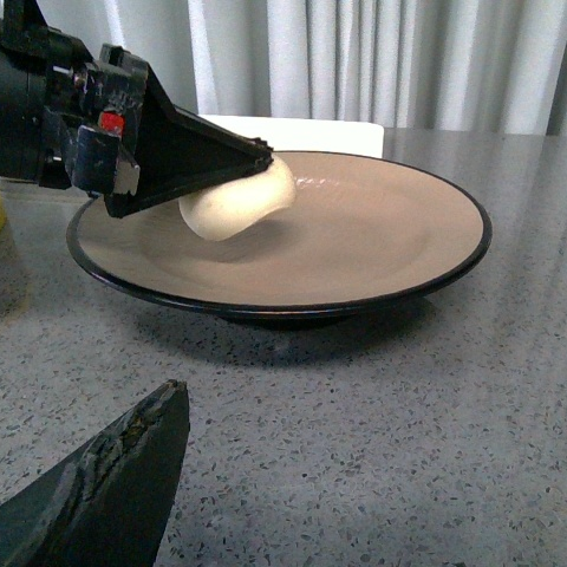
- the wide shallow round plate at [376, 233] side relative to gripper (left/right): Right.
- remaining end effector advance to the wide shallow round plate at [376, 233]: 19.8 cm.
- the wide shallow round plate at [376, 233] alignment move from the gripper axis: Right 1.9 cm and down 4.8 cm.
